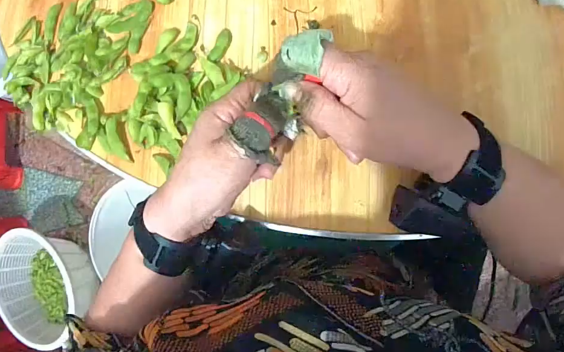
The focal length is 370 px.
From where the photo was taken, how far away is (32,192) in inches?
47.46

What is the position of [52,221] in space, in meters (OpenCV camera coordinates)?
(-0.855, 0.164, 1.186)

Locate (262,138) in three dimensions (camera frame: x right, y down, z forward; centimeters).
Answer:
(-1.2, -2.4, 24.0)

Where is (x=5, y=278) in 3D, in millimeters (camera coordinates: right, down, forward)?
(-961, 350, 996)

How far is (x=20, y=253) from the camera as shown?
3.402ft

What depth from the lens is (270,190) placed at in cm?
32.6

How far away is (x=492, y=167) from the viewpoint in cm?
22.6

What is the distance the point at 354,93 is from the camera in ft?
0.72

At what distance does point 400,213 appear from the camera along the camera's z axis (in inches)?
10.69

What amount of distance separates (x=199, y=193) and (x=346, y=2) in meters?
0.23

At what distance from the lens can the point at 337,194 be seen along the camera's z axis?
0.32 metres

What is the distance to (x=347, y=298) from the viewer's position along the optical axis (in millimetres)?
253

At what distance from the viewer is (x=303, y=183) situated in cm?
32.3

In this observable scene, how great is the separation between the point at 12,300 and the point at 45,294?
13.5 centimetres
